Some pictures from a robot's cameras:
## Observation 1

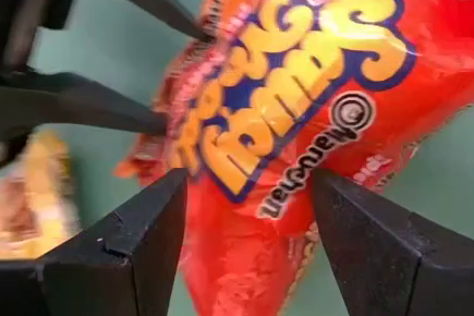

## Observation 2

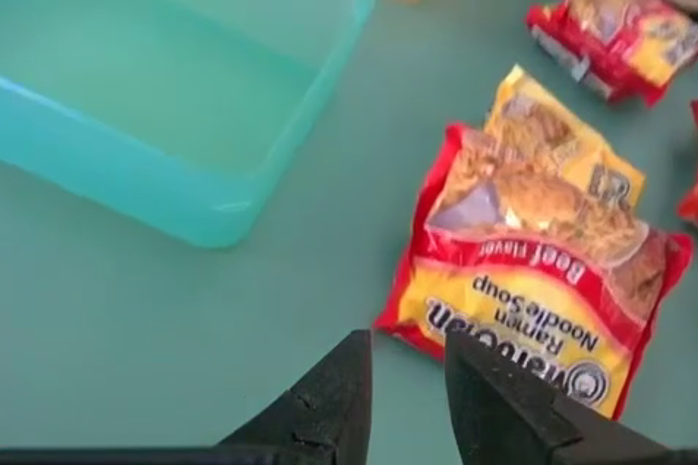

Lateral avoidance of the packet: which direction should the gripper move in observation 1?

left

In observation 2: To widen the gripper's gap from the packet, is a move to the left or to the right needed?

left

